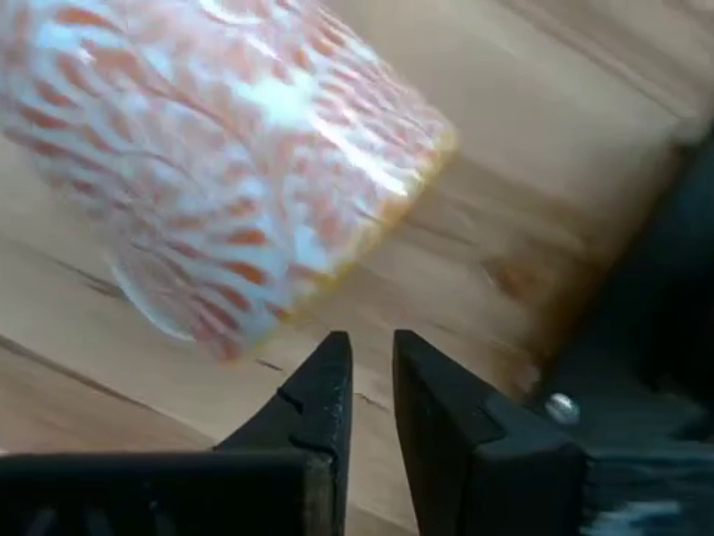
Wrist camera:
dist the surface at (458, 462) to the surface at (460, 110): 5 in
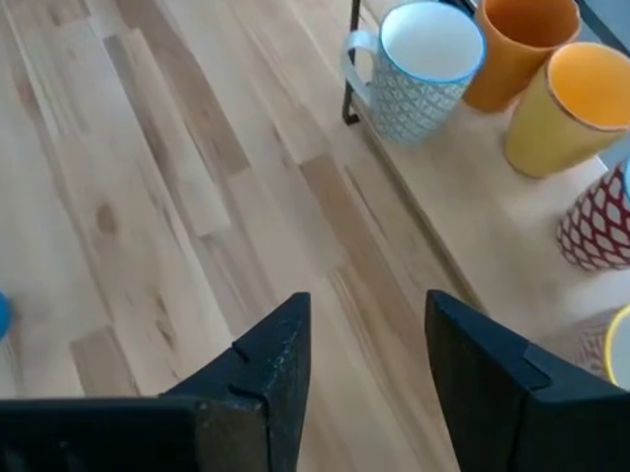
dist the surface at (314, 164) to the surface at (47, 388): 13 in
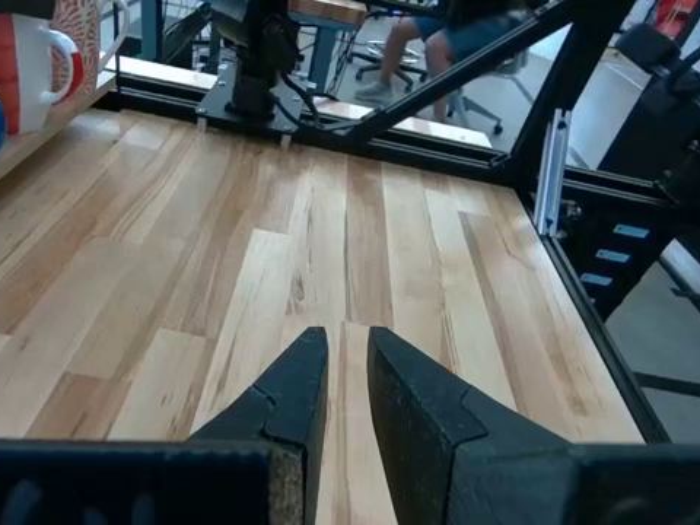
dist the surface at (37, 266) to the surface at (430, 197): 16 in
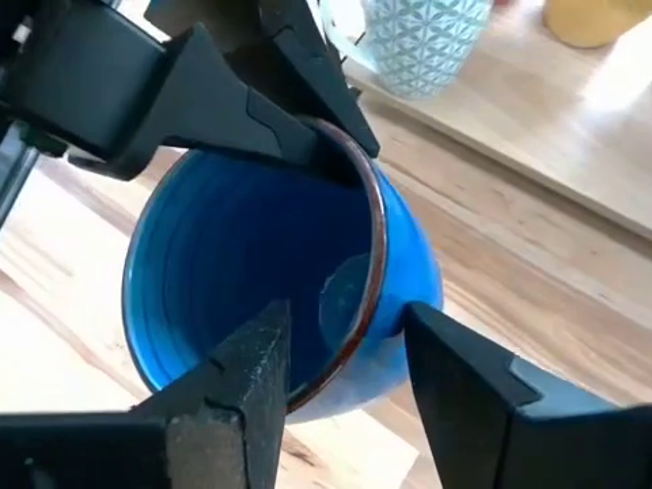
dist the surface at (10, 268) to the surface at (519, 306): 17 in
